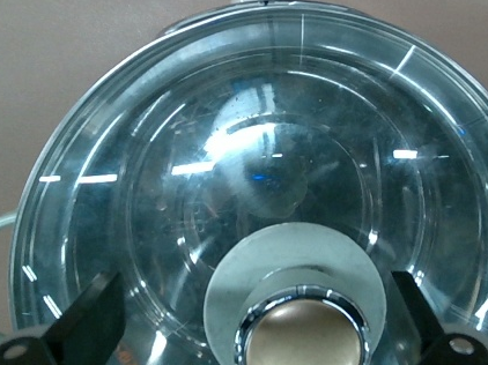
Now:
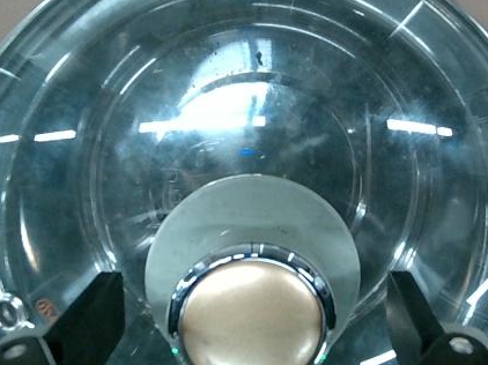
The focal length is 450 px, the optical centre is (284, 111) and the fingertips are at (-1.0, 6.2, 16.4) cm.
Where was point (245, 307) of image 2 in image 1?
[297, 340]
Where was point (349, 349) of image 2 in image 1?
out of view
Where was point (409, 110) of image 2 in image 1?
[411, 140]
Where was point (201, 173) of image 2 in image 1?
[227, 209]
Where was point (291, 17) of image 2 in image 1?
[302, 65]
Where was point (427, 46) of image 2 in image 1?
[420, 87]
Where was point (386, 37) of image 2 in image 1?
[385, 80]
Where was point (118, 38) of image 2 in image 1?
[158, 98]
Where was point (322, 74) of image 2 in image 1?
[332, 113]
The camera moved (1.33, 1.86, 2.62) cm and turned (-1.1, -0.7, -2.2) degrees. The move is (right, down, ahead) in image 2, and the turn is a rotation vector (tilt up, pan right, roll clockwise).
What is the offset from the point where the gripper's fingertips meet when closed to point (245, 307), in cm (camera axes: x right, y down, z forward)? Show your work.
In image 1: (297, 340)
Lens distortion: small
Corrected for the turn = (297, 340) rotated by (1.1, 0.7, 2.2) degrees = (294, 330)
Shift in x = 294 − 245 = 49 px
Pixels from centre = 294 − 284 = 10 px
Depth = (focal length × move right − pixels from centre × move ahead) / shift = (450 × 1.33 − 10 × 2.62) / 49 = (598.5 − 26.2) / 49 = 572.3 / 49 = 11.7 cm
Right of the camera = (x − centre x) × depth / focal length = (245 − 284) × 11.7 / 450 = -1.0 cm
Down from the camera = (y − centre y) × depth / focal length = (307 − 111) × 11.7 / 450 = 5.1 cm
From the fingertips = (right, down, depth) − fingertips = (-1.0, 5.1, 11.7) − (-1.0, 6.2, 16.4) = (0.0, -1.1, -4.7) cm
Is that point where the fingertips would close? maybe
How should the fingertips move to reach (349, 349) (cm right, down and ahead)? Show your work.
In image 1: out of view, so can't triangulate
Estimated depth ≈ 19.6 cm
Right of the camera ≈ 2.9 cm
Down from the camera ≈ 10.5 cm
From the fingertips = (right, down, depth) − fingertips = (2.9, 10.5, 19.6) − (-1.0, 6.2, 16.4) = (3.9, 4.3, 3.2) cm
Is that point where the fingertips would close? no
